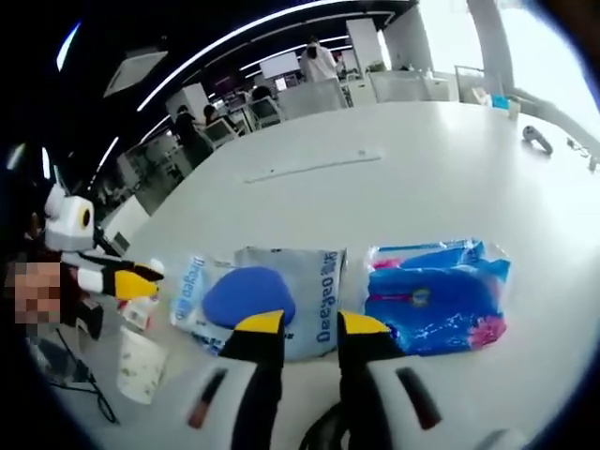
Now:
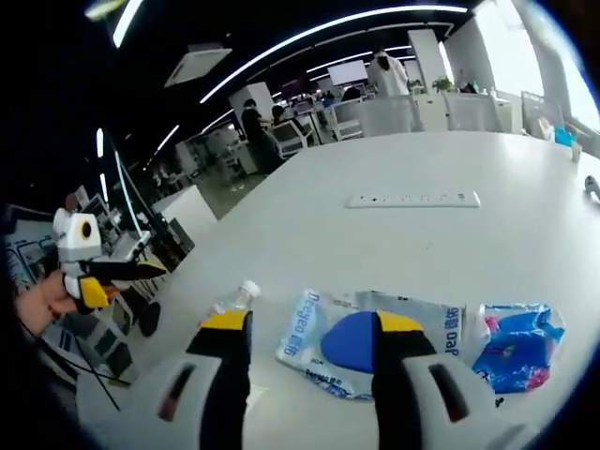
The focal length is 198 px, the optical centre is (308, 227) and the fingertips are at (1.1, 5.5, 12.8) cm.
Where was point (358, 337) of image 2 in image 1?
[233, 294]
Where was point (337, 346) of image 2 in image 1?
[217, 305]
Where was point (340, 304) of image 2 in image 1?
[221, 265]
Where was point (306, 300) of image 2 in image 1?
[191, 265]
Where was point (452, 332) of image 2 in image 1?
[327, 278]
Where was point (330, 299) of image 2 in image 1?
[212, 262]
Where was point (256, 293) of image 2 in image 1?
[159, 268]
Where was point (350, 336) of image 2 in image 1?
[228, 294]
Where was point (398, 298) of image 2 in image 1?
[272, 251]
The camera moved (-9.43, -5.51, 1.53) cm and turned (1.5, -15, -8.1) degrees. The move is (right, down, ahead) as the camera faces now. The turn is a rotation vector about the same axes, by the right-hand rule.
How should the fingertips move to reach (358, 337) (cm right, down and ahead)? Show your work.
Match in image 1: (233, 294)
Lens distortion: too large to triangulate
Depth ≈ 19.1 cm
Right of the camera ≈ 5.6 cm
Down from the camera ≈ 12.3 cm
Offset = (right, down, depth) - fingertips = (5.6, 12.3, 19.1) - (1.1, 5.5, 12.8) = (4.5, 6.8, 6.3) cm
Between the fingers? no
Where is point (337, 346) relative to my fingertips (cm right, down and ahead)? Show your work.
Match in image 1: (217, 305)
Lens distortion: too large to triangulate
Depth ≈ 19.1 cm
Right of the camera ≈ 3.3 cm
Down from the camera ≈ 13.3 cm
Offset = (right, down, depth) - fingertips = (3.3, 13.3, 19.1) - (1.1, 5.5, 12.8) = (2.2, 7.8, 6.3) cm
Between the fingers? no
